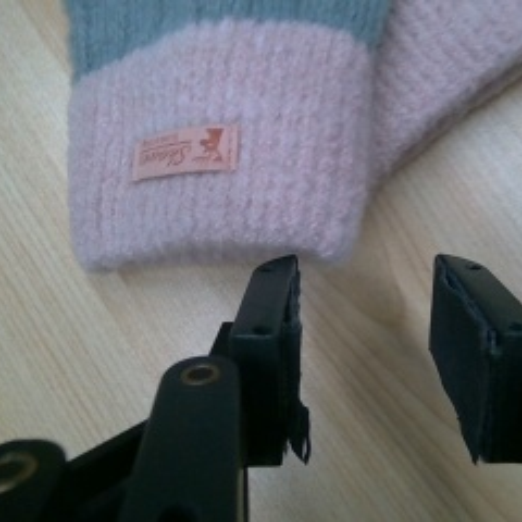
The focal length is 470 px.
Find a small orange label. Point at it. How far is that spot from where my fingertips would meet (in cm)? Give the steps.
Where the fingertips would meet: pixel (362, 288), depth ≈ 11.2 cm
Small orange label: pixel (196, 148), depth ≈ 10.6 cm
Forward = object depth - fingertip depth = 10.6 - 11.2 = -0.6 cm
Right of the fingertips ≈ -3.8 cm
Down from the fingertips ≈ -3.2 cm
Total distance = √(forward² + right² + down²) = √((-0.6)² + (-3.8)² + (-3.2)²) = 5.0 cm
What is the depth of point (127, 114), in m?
0.12
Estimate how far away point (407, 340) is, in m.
0.12
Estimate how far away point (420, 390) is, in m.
0.12
